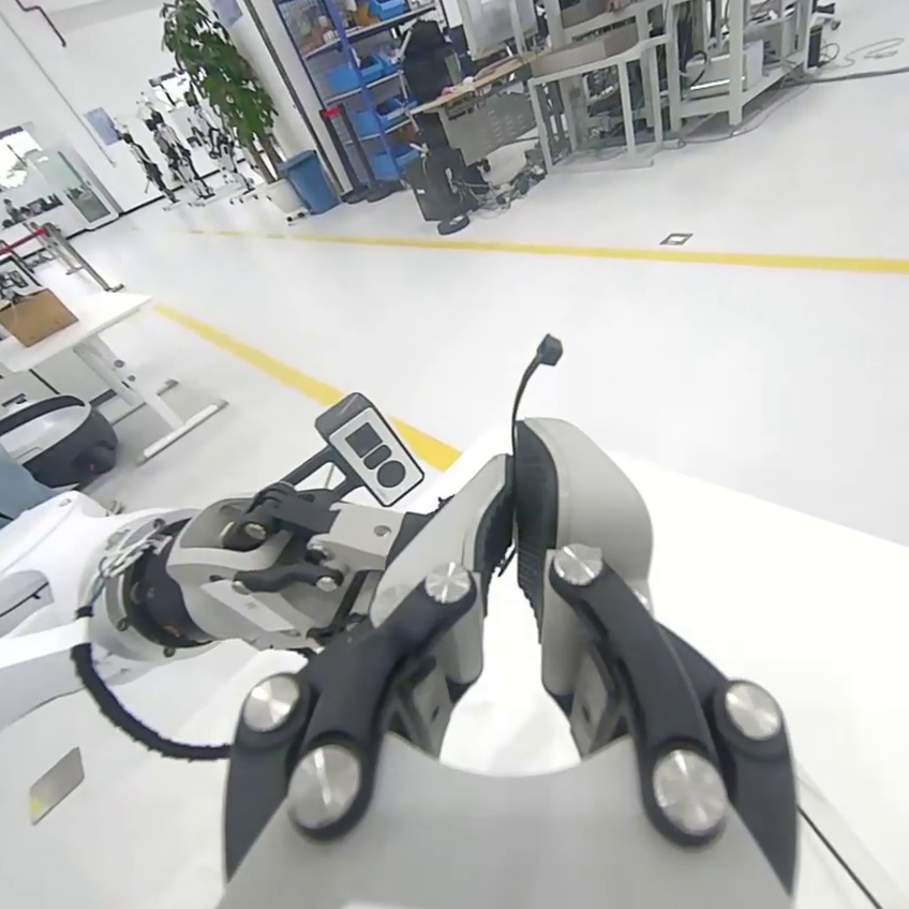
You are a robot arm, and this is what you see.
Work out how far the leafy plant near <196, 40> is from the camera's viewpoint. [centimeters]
The camera sees the leafy plant near <196, 40> at a depth of 417.5 centimeters.
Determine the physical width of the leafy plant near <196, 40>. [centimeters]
The width across the leafy plant near <196, 40> works out to 50.4 centimeters.
